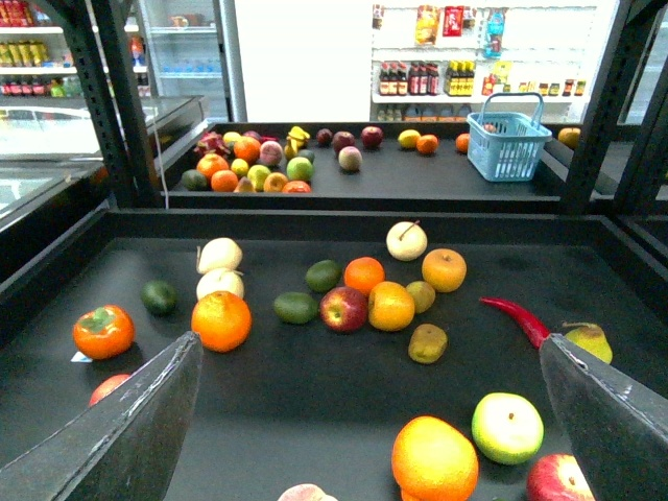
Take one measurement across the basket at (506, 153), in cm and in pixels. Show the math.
Real size ≈ 29.3 cm
Edges: (470, 137), (550, 137)
Size in pixels = 550 − 470 = 80 px
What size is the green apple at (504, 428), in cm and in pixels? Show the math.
Real size ≈ 8.5 cm
Edges: (472, 428), (543, 428)
Size in pixels = 543 − 472 = 71 px
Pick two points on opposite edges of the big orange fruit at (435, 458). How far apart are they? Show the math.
Real size ≈ 9.4 cm
Edges: (391, 458), (476, 458)
Size in pixels = 476 − 391 = 85 px
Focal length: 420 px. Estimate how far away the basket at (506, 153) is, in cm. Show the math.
Distance from the camera = focal length × real size / size in pixels = 420 × 29.3 / 80 = 153.8 cm
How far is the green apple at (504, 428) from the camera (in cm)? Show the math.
Distance from the camera = focal length × real size / size in pixels = 420 × 8.5 / 71 = 50.3 cm
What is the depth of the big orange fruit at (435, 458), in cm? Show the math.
Distance from the camera = focal length × real size / size in pixels = 420 × 9.4 / 85 = 46.4 cm
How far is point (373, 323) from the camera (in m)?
0.736
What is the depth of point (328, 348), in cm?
70.9
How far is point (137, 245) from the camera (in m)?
1.017
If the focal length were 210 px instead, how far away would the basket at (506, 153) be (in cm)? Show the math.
Distance from the camera = focal length × real size / size in pixels = 210 × 29.3 / 80 = 76.9 cm
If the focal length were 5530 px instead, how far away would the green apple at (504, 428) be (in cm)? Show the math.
Distance from the camera = focal length × real size / size in pixels = 5530 × 8.5 / 71 = 662.0 cm
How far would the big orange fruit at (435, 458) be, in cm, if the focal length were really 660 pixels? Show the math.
Distance from the camera = focal length × real size / size in pixels = 660 × 9.4 / 85 = 73.0 cm
